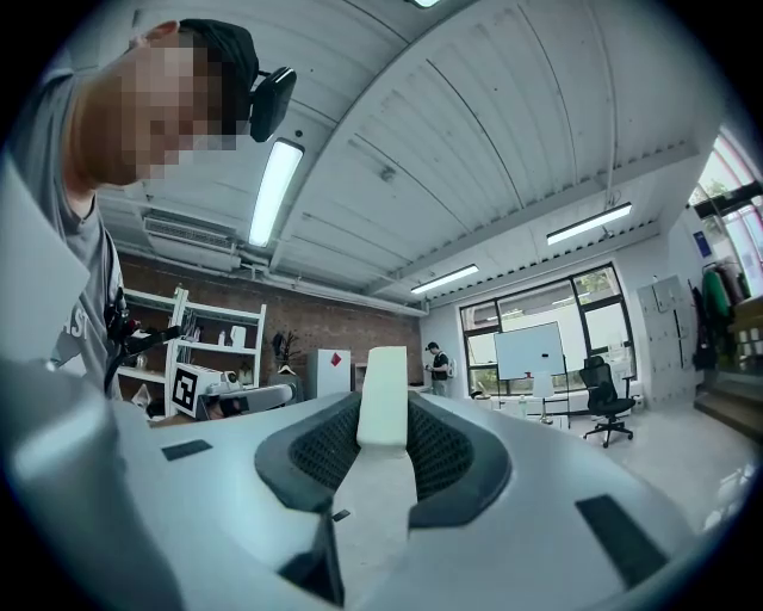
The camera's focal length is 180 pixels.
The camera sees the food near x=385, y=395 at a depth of 9 cm.
